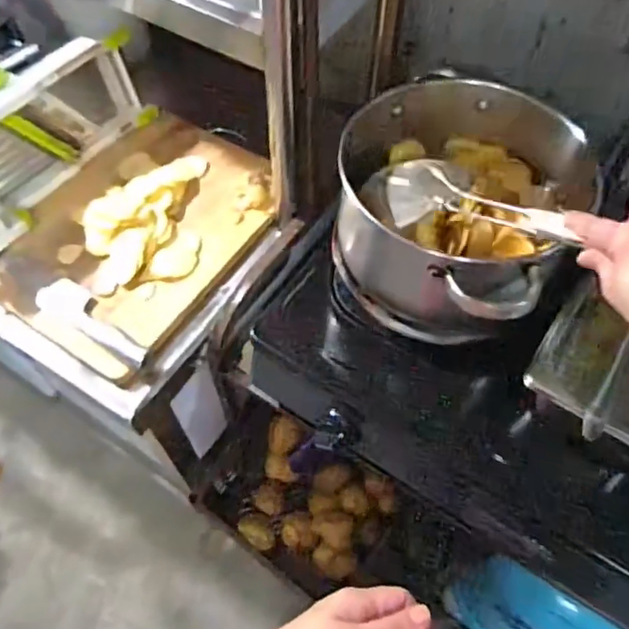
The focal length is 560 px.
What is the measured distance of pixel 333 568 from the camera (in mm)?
928

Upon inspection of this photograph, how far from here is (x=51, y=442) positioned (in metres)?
1.335

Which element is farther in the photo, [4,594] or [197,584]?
[197,584]

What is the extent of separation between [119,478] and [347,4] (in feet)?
3.760

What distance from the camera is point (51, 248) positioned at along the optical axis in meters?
0.781

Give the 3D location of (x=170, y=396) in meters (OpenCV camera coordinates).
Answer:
(-0.183, 0.105, 0.715)

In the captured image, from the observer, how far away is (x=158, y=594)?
1.322m

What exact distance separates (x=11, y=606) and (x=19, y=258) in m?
0.858

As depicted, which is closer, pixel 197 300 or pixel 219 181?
pixel 197 300

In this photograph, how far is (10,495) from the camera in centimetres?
137.9

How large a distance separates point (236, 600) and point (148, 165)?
1.030 metres

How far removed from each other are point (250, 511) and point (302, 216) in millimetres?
511

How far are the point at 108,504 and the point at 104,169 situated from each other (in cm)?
86.1

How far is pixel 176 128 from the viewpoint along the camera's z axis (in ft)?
2.924

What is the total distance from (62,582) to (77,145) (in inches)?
38.46

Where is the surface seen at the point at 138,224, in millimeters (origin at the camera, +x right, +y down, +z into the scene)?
(-235, -121, 755)

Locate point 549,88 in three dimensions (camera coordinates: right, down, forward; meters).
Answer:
(0.317, -0.305, 0.758)

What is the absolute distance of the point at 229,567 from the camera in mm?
1366

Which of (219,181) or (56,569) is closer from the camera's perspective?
(219,181)

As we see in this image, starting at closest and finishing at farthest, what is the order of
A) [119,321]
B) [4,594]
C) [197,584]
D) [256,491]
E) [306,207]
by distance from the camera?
1. [119,321]
2. [306,207]
3. [256,491]
4. [4,594]
5. [197,584]

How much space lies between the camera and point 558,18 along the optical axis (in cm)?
69.9

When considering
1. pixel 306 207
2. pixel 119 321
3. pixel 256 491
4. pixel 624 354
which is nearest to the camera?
pixel 624 354

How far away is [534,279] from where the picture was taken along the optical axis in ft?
1.630
